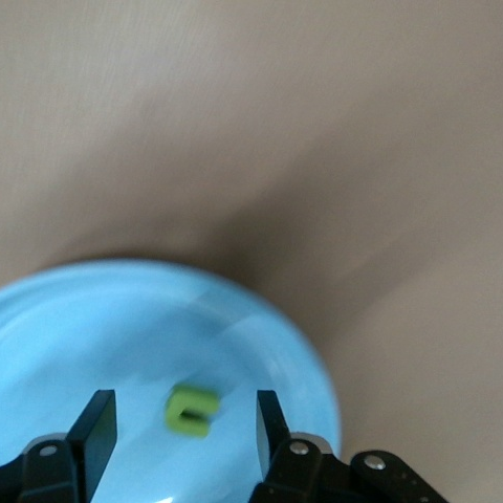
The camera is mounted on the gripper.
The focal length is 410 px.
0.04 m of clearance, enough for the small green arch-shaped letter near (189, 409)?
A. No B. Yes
B
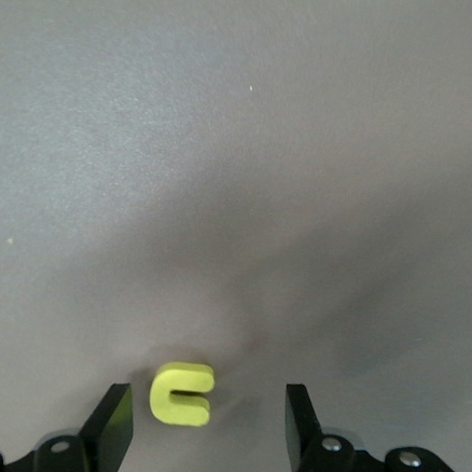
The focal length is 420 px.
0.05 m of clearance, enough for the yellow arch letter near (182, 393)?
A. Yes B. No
A
